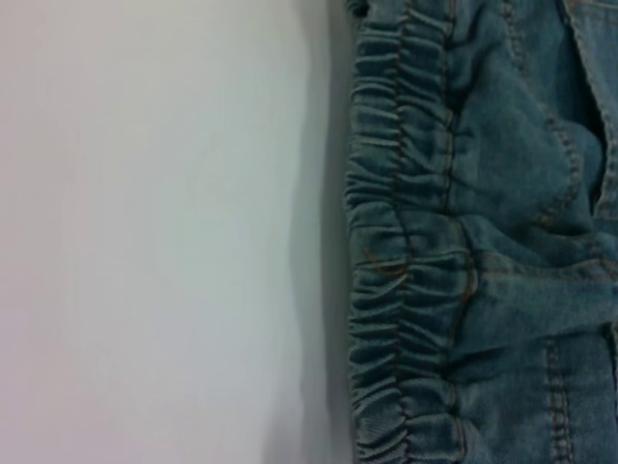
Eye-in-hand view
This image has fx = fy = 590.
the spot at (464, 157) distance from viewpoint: 230mm.
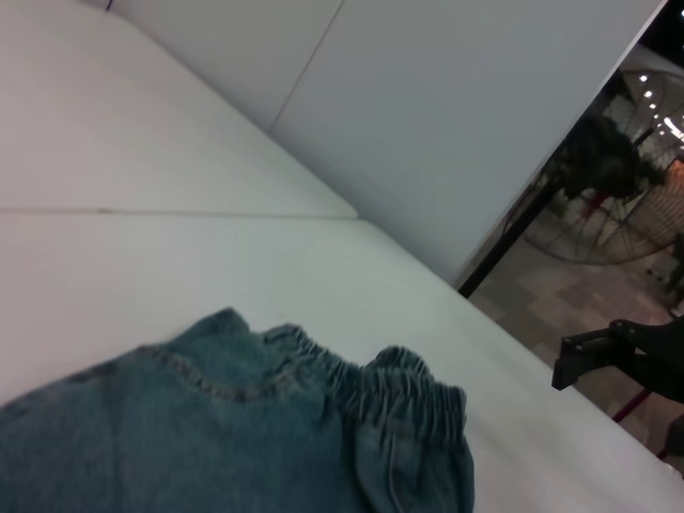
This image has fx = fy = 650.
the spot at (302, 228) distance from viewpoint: 742mm.
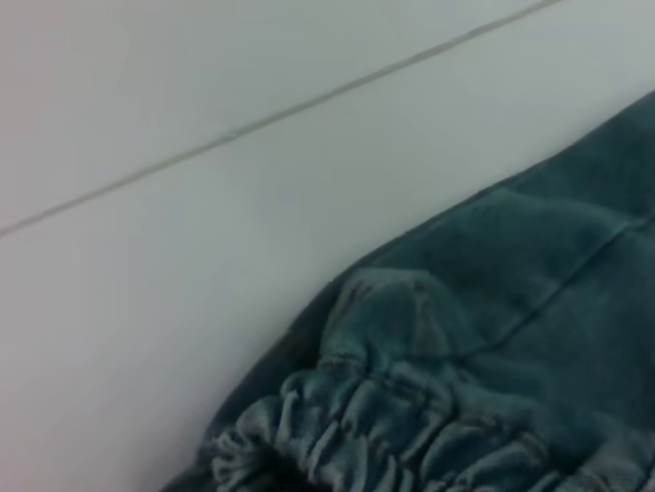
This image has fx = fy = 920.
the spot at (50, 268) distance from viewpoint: 344mm.
